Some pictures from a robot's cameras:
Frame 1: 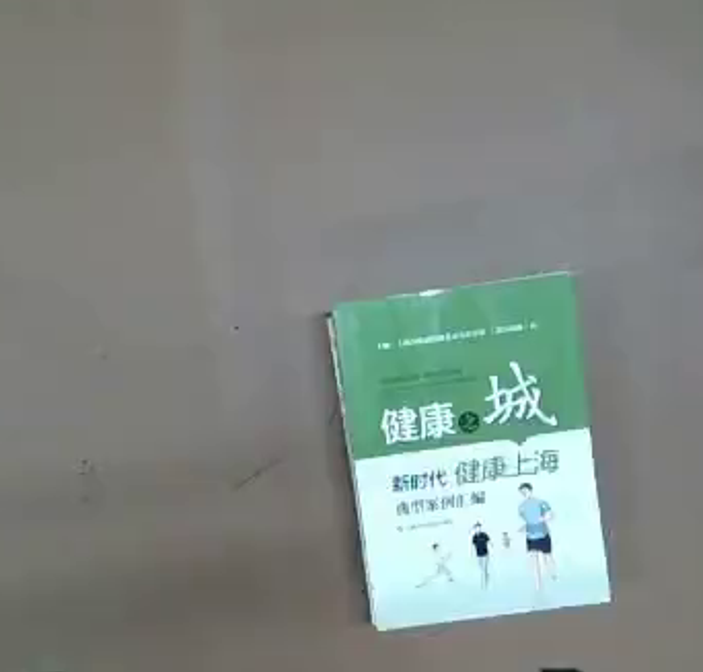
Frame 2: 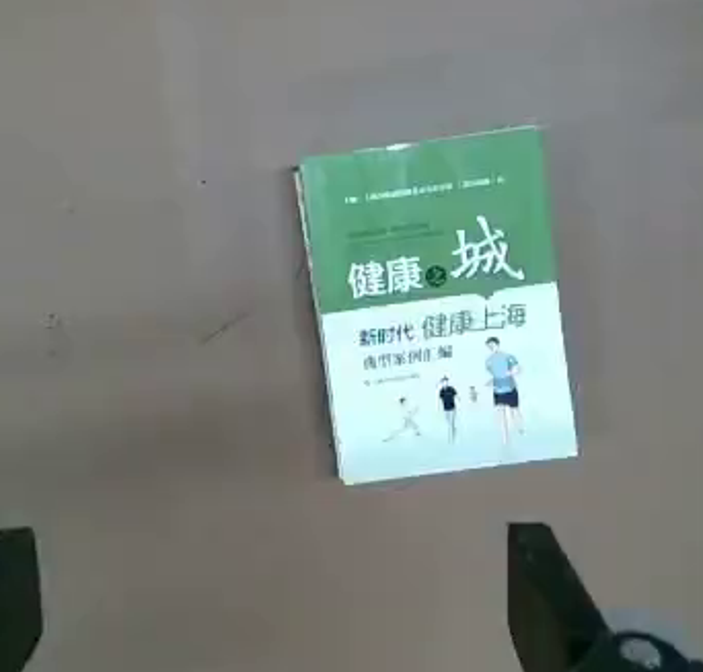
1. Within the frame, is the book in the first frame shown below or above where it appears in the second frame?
Below
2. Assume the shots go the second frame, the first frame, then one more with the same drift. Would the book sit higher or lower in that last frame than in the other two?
Lower
